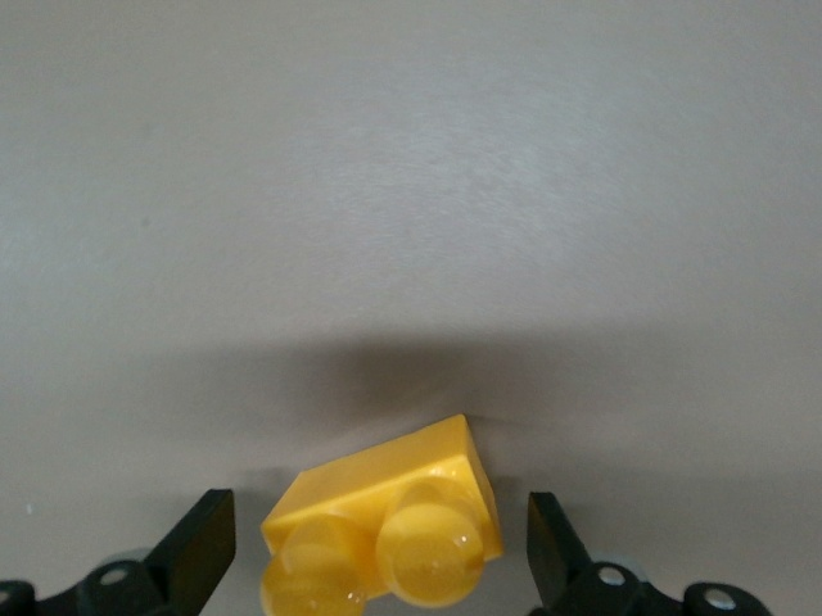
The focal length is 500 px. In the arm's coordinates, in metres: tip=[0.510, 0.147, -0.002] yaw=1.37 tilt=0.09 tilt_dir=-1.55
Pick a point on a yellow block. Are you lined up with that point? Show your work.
Yellow block: pixel (385, 531)
Where the gripper would land: (383, 501)
Gap right in the picture ~ 0.007 m
Gap up in the picture ~ 0.014 m, after correcting for the viewing angle (in raw pixels, the point is below the landing spot)
Picture right, in the arm's axes = (cos(yaw), sin(yaw)) = (cos(1.37), sin(1.37)) = (0.199, 0.980)
Picture up, in the arm's axes = (-sin(yaw), cos(yaw)) = (-0.980, 0.199)
Move = gap right * picture right + gap up * picture up = 0.007 * (0.199, 0.980) + 0.014 * (-0.980, 0.199) = (-0.012, 0.010) m
Goal = tip + move = (0.510, 0.147) + (-0.012, 0.010) = (0.498, 0.157) m
Length of the move = sqrt((-0.012)**2 + 0.010**2) = 0.016 m
Lined up (within 0.02 m)? 0.016 < 0.02, so yes
